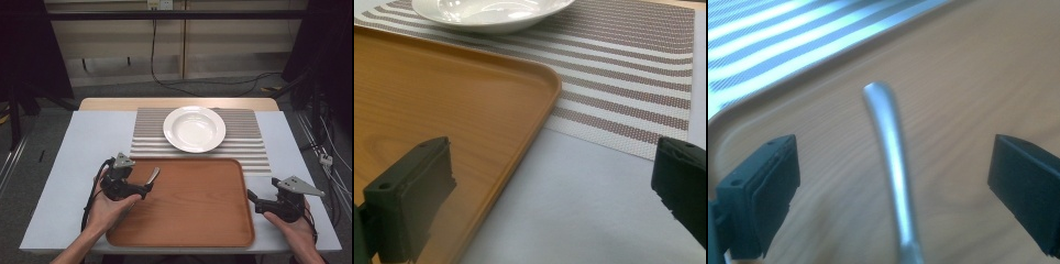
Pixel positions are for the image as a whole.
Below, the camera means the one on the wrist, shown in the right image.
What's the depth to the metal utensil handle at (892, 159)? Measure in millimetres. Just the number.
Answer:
150
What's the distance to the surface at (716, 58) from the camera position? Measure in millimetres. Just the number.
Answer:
176
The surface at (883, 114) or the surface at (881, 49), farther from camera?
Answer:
surface at (881, 49)
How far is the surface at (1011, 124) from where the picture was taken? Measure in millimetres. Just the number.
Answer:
173
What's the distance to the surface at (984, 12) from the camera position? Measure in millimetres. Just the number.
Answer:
232
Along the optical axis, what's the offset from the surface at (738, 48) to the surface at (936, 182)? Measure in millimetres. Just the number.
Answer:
-36
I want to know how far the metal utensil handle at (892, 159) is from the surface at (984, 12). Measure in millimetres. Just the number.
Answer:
179
